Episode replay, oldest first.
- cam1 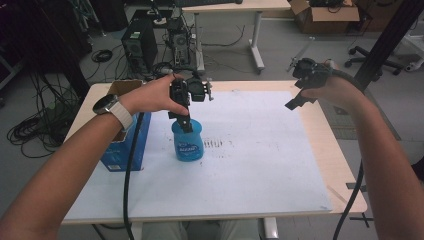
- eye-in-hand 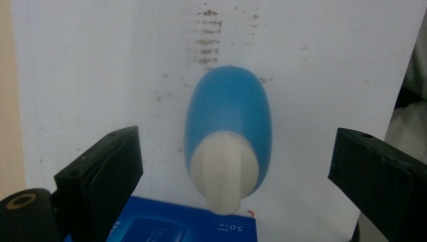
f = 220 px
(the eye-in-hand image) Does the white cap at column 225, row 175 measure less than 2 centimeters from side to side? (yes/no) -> No.
